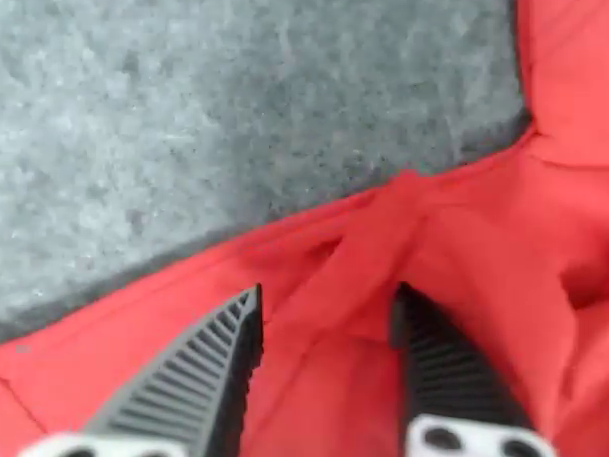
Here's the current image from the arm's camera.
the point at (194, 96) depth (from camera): 5in
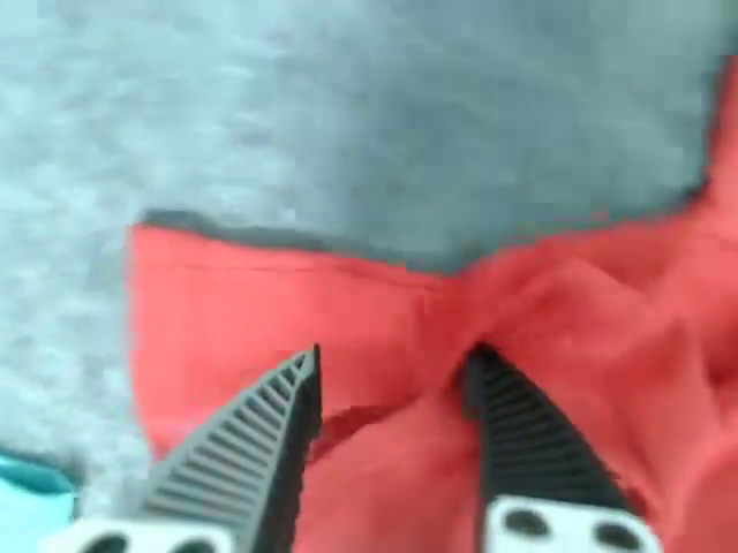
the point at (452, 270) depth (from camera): 6in
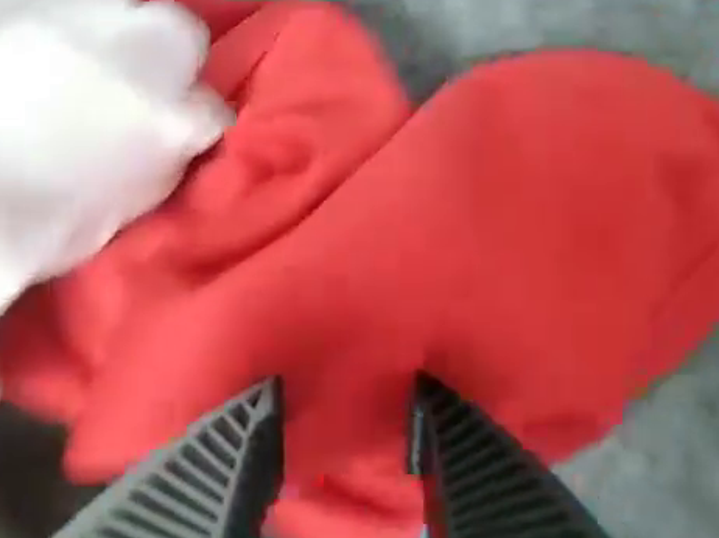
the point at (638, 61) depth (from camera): 8in
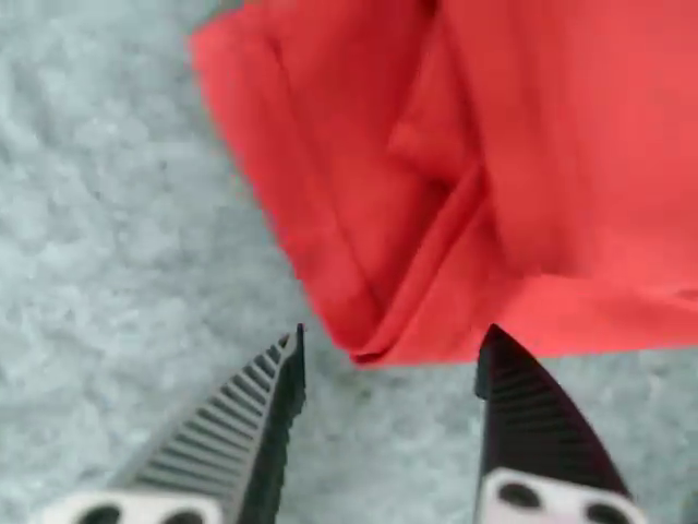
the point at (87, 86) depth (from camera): 5in
